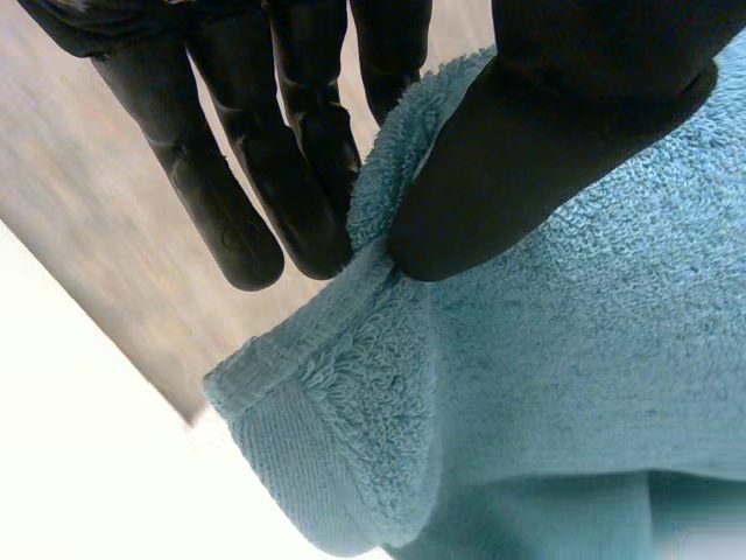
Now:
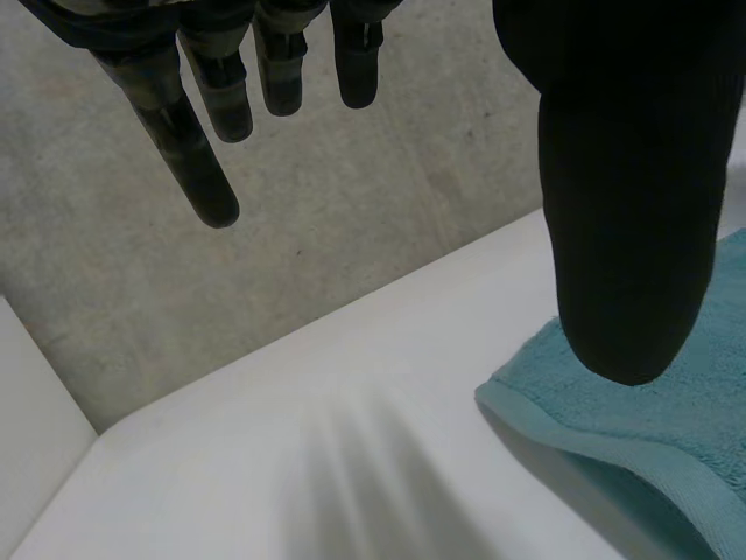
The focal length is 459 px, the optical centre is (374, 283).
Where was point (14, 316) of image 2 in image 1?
[99, 330]
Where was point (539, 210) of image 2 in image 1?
hidden
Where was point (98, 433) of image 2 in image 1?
[187, 422]
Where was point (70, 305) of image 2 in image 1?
[145, 313]
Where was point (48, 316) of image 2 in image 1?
[127, 326]
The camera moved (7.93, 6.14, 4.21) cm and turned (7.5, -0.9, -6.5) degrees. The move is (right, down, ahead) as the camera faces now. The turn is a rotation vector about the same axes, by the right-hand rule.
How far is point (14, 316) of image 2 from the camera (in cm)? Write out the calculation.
Match in image 1: (99, 330)
Lens distortion: small
Without the rotation = (99, 330) rotated by (-7.5, 0.9, 6.5) degrees = (97, 359)
Shift in x = 97 - 14 = 83 px
Pixels from centre = 97 - 374 = -277 px
Depth = (focal length * move right - pixels from centre * move ahead) / shift = (459 * 7.93 - (-277) * 4.21) / 83 = (3639.87 - (-1166.17)) / 83 = 4806.04 / 83 = 57.9 cm
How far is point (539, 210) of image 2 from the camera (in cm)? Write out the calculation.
Match in image 1: hidden, so can't triangulate
Depth by eye ≈ 72.6 cm
